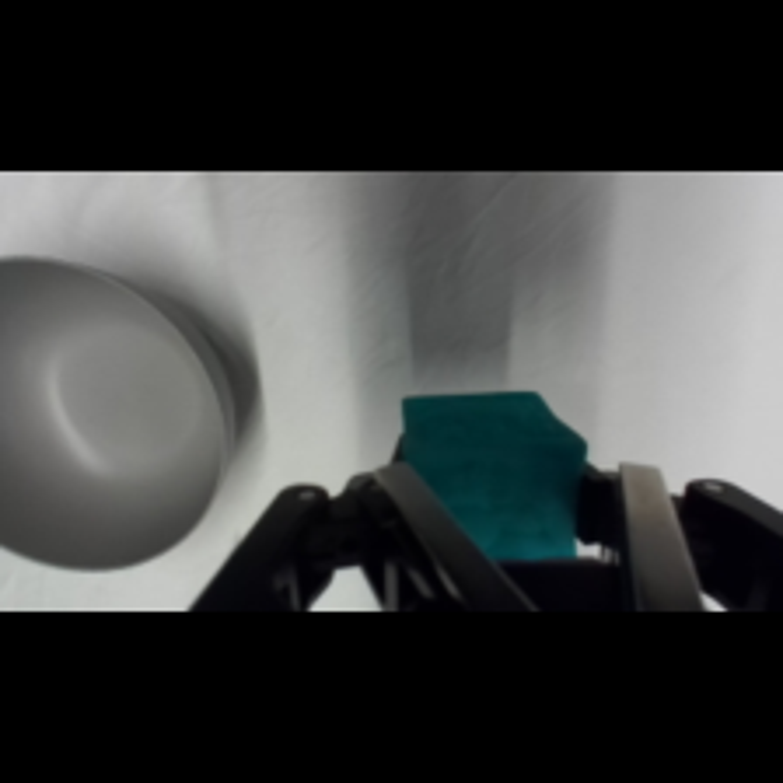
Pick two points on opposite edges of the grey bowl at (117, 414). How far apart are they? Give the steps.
Real size ≈ 16.4 cm
Edge pixels: (117, 281), (117, 564)
Size in the image = 564 − 281 = 283 px
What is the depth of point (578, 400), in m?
0.268
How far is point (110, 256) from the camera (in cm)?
25.4
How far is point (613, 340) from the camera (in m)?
0.258
